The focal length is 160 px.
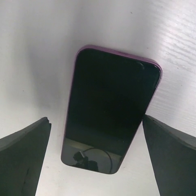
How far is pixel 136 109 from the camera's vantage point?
0.146m

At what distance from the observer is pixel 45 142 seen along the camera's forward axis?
13.3 centimetres

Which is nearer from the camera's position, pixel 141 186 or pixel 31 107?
pixel 31 107

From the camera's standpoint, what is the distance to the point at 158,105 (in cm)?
14.8

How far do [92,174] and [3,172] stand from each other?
0.164 metres

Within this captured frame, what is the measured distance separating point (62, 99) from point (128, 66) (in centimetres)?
7.1

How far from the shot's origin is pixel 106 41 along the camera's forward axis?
123mm

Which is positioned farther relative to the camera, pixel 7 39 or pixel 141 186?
pixel 141 186

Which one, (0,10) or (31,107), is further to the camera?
(31,107)

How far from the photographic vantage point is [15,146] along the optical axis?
0.279 feet

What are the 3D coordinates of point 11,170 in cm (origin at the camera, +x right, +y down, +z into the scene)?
(-4.5, 3.8, 8.1)

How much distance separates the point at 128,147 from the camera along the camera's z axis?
0.568 feet

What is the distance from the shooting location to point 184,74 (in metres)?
0.130

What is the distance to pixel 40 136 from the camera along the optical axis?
123 millimetres

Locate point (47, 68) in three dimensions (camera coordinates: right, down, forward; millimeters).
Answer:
(-44, -26, 140)

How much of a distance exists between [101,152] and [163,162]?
87 millimetres

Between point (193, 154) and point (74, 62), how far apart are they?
3.99 inches
